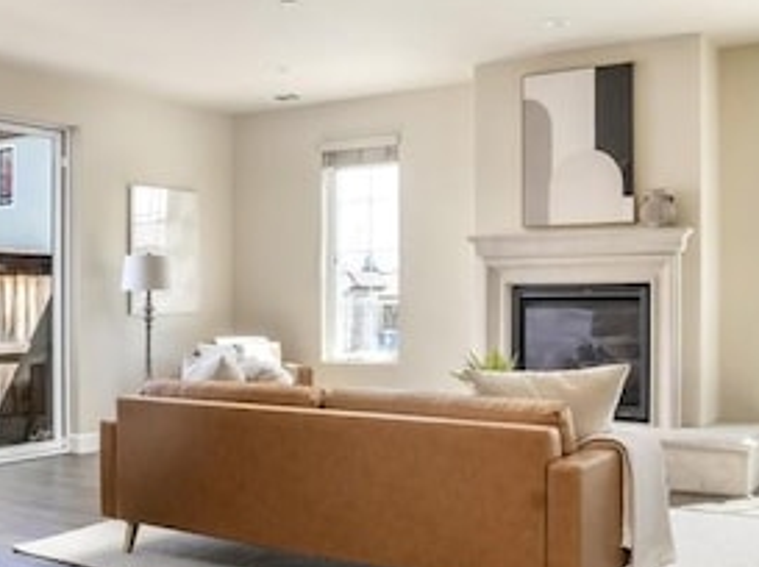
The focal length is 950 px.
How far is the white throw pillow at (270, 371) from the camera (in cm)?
465.8
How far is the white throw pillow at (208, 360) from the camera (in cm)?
449.6
